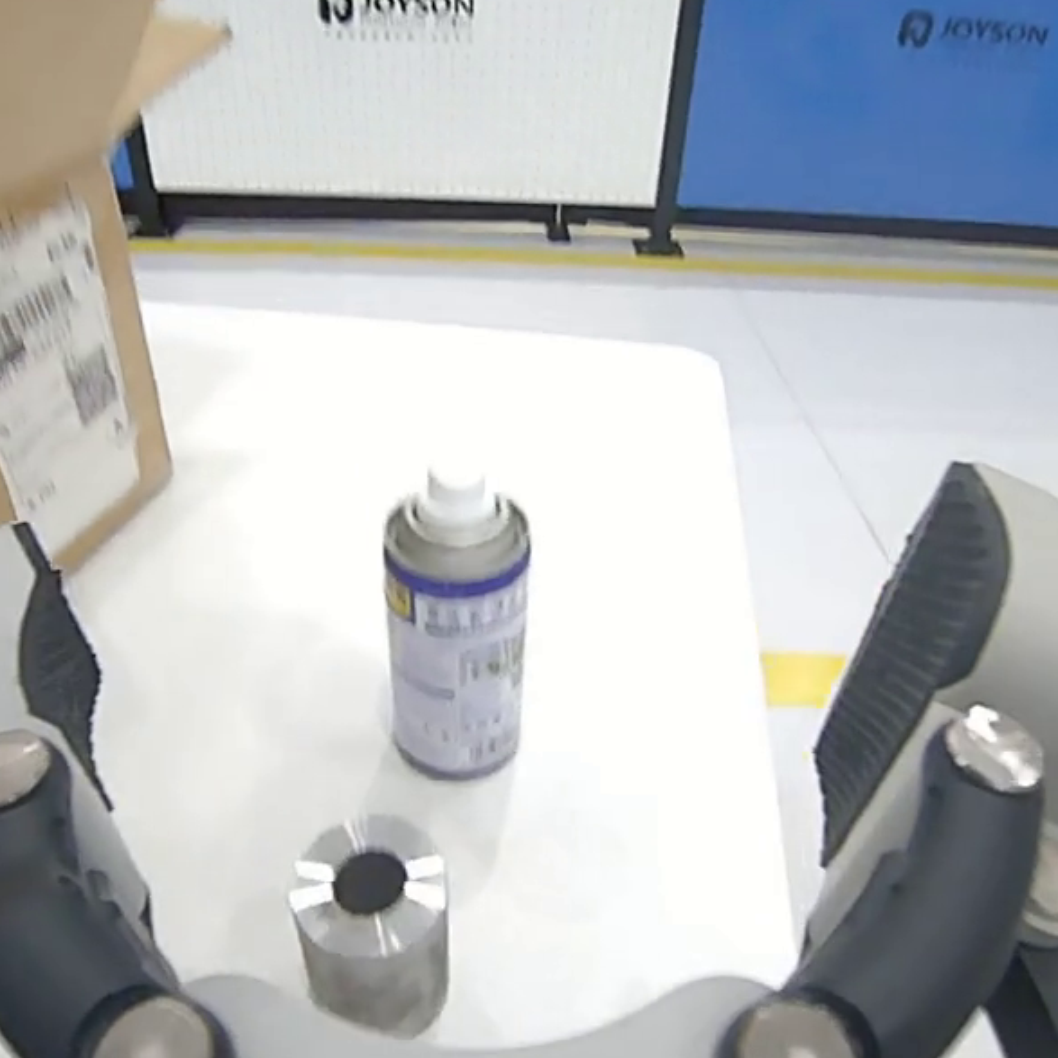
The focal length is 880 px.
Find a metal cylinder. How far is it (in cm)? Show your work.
Position in the image: (372, 927)
Edges: (297, 928), (448, 924)
Span in pixels = √((448 - 297)² + (928 - 924)²) = 151 px
Physical span ≈ 3.4 cm
Depth = focal length · physical span / span in pixels = 880 · 3.4 / 151 = 19.8 cm
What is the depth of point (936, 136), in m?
2.33
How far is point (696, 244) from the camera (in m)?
2.47
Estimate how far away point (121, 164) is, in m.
2.41
